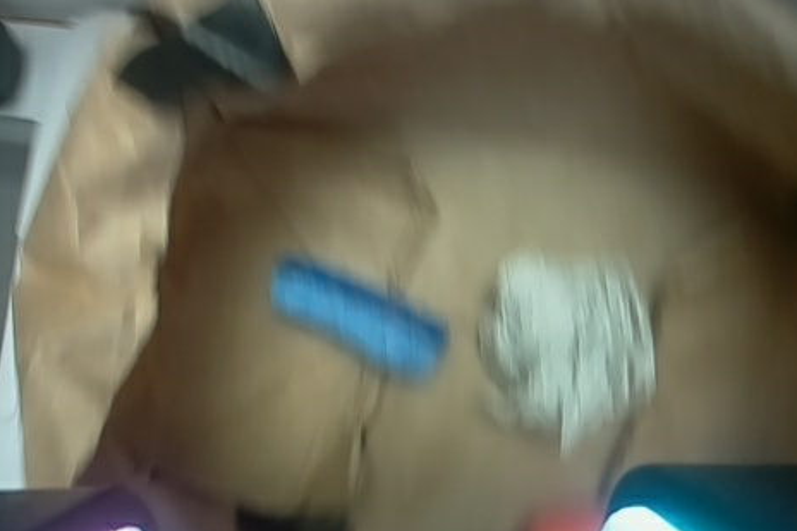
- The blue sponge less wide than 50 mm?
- yes
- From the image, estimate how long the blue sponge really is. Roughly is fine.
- 68 mm end to end.
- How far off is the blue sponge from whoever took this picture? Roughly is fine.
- Around 200 mm.
